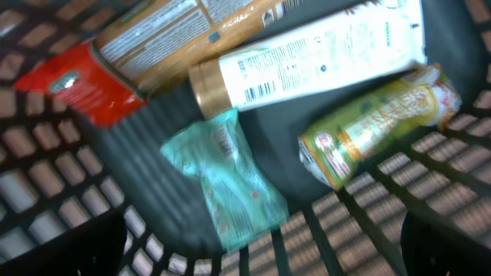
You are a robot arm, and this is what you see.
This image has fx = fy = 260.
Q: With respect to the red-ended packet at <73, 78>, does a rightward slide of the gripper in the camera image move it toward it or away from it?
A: Away from it.
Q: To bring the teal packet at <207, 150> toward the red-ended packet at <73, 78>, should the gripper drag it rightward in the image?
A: No.
